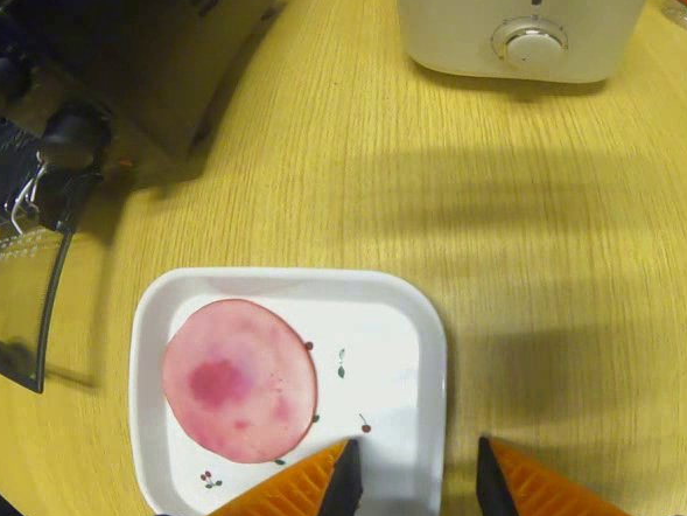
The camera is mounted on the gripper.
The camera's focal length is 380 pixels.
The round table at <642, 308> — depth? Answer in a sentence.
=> I'd say 12.8 cm.
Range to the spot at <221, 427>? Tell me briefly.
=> Roughly 15.5 cm.
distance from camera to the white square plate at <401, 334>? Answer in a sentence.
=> It's about 15.3 cm away.
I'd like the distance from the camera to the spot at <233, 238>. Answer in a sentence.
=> I'd say 19.6 cm.
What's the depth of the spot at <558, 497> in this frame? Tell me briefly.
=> Looks like 7.6 cm.
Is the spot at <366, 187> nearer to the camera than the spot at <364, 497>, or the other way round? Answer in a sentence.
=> The spot at <364, 497> is the nearer one.
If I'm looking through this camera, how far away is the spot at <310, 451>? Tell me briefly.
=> 14.4 cm.
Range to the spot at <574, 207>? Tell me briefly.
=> 15.7 cm or so.
